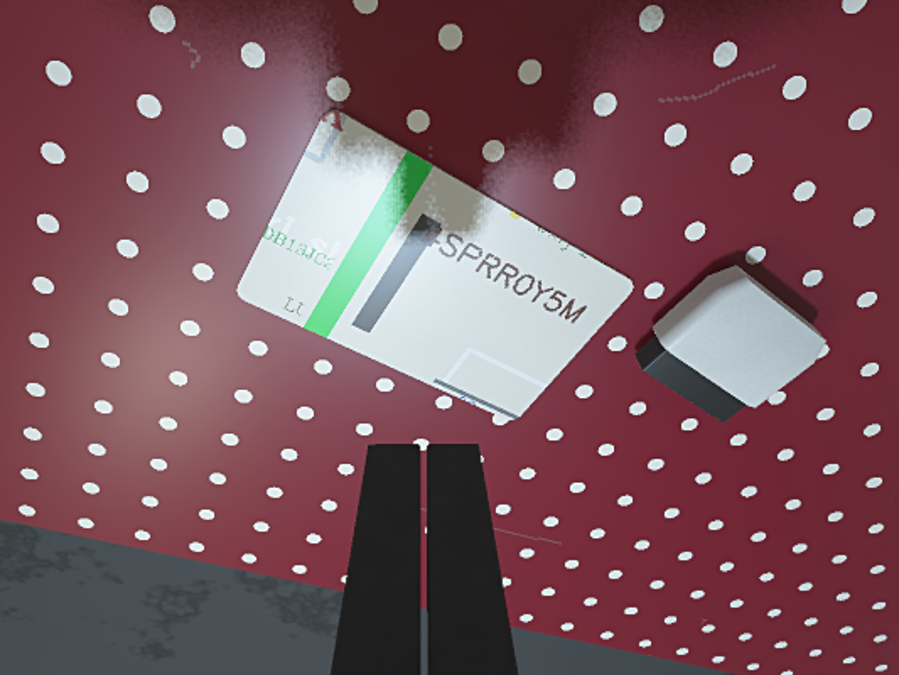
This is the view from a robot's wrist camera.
Is 0.15 m more than the distance from the fingertips to the plug?
Answer: yes
How far should the hand move laterally to line up with point (184, 61)?
Answer: 0.048 m to the left
Quick check: fingertips to the card, along the approach axis, how far?
Answer: 0.064 m
